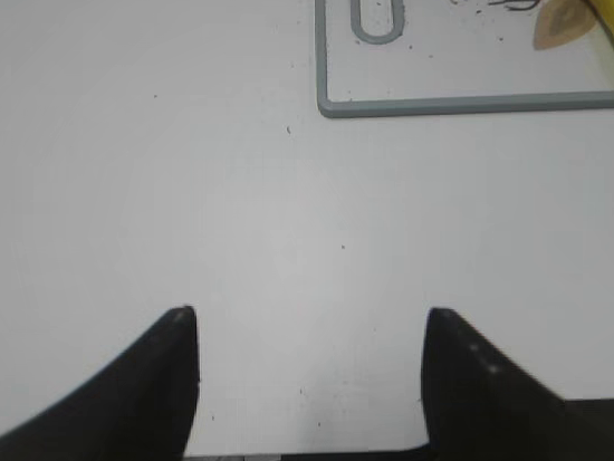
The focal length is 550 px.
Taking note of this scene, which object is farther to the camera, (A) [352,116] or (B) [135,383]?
(A) [352,116]

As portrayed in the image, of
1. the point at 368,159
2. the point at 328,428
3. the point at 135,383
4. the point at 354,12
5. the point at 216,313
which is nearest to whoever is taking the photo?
the point at 135,383

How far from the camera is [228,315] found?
1.161ft

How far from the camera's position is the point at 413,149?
0.38m

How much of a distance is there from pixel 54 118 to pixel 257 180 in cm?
16.3

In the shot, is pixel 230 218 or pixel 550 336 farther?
pixel 230 218

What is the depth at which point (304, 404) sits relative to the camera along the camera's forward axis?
1.099 ft

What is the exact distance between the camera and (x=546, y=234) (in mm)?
360

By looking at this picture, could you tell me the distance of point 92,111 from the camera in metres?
0.41

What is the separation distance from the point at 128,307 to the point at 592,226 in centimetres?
30.5

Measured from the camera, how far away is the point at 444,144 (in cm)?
38.4

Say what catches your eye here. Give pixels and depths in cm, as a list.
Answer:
- board (476, 103): 38.5 cm

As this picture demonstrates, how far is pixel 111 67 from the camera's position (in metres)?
0.42

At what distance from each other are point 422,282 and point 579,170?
0.439ft

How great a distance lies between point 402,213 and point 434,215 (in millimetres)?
21

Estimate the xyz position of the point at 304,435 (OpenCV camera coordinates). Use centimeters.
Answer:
(-0.2, 12.0, 33.0)

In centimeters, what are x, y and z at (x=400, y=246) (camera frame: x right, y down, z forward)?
(6.1, 1.0, 36.2)

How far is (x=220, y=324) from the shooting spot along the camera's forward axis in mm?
352
